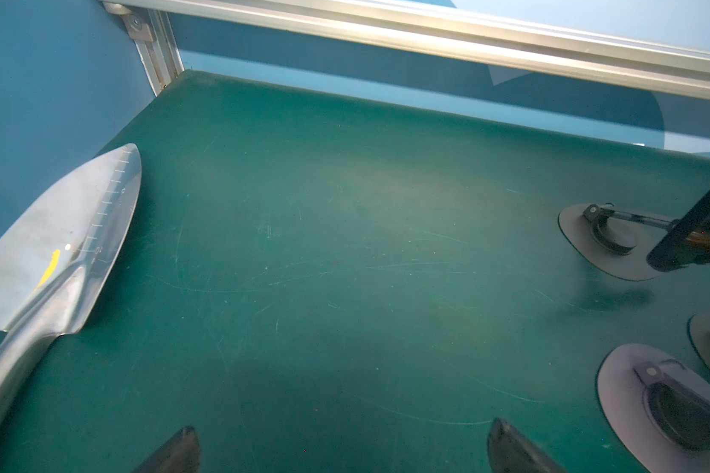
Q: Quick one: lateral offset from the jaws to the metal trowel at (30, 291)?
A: left by 6.7in
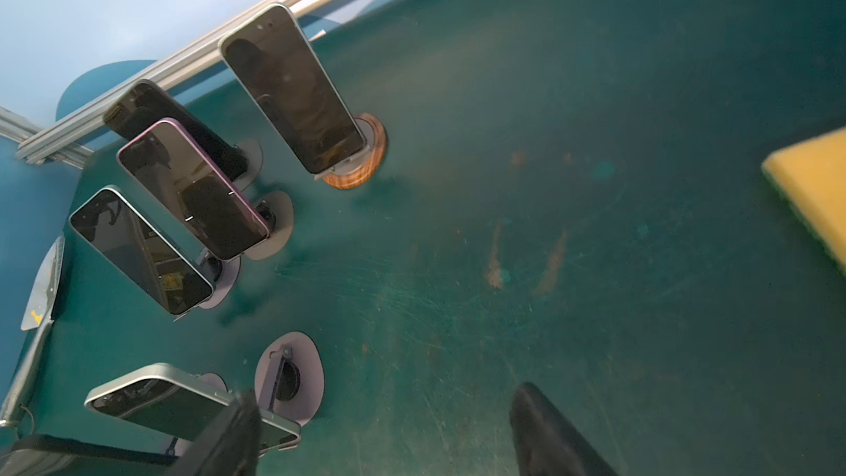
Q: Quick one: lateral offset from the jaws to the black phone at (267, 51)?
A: left by 3.6in
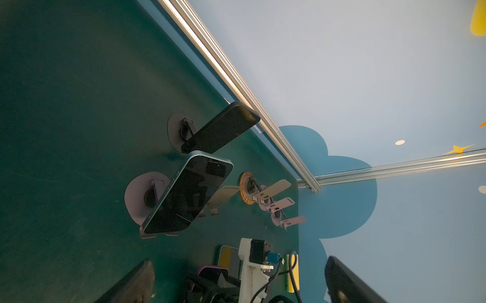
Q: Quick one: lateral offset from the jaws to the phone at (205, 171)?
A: left by 1.6in
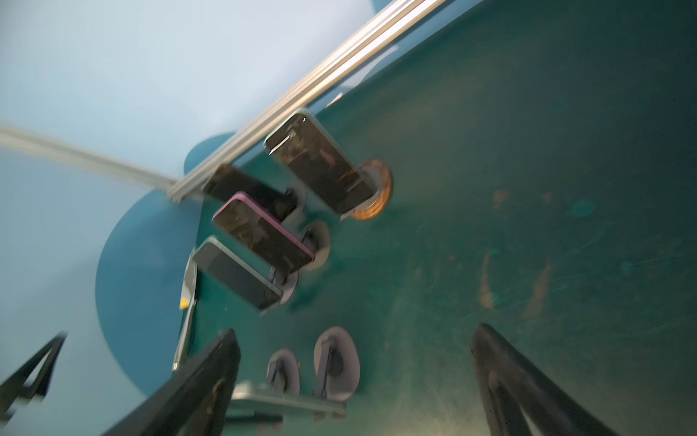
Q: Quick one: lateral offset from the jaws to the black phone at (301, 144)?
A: left by 2.1in
